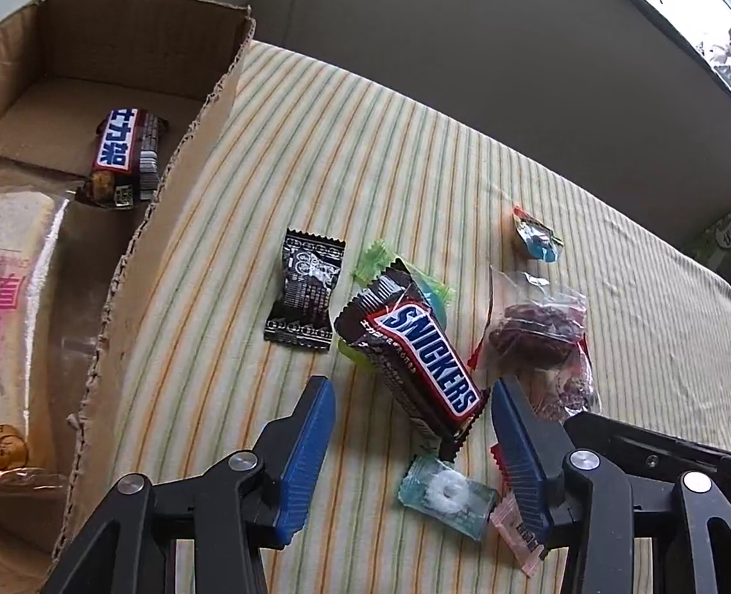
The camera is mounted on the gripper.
Between point (488,246) and point (411,75), the one that lies farther from the camera is point (411,75).
Checking point (77,292) against point (167,194), the one with less depth is point (167,194).
Between point (258,156) and point (408,63), the lens is nearest to point (258,156).
